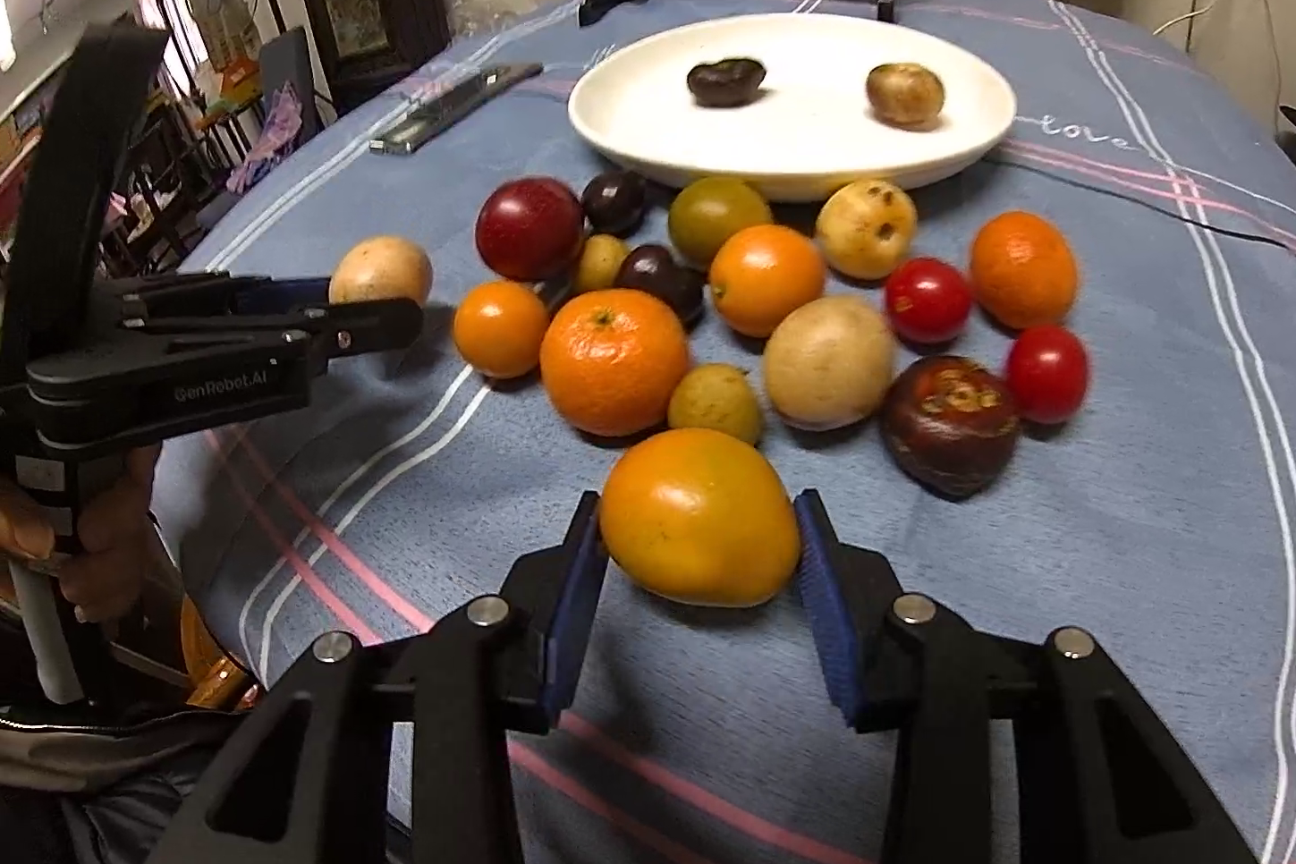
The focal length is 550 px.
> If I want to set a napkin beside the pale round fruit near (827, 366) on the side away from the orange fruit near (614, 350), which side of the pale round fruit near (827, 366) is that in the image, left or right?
Right
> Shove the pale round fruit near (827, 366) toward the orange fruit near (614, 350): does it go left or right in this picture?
Left
